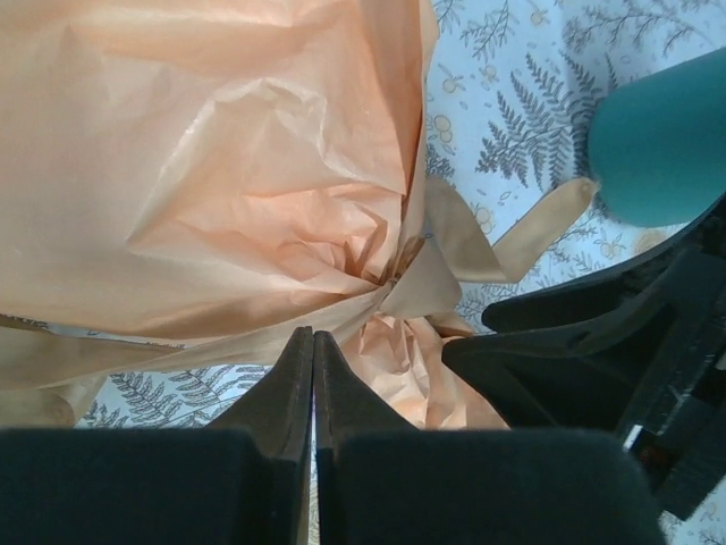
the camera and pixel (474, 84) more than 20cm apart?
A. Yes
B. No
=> A
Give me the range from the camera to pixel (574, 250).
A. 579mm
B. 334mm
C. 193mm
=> B
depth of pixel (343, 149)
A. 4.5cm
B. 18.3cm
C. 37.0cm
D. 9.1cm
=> B
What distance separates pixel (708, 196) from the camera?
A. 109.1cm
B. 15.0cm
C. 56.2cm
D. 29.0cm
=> D
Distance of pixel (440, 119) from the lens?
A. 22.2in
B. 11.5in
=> B
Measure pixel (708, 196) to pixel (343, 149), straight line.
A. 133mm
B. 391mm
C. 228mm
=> C
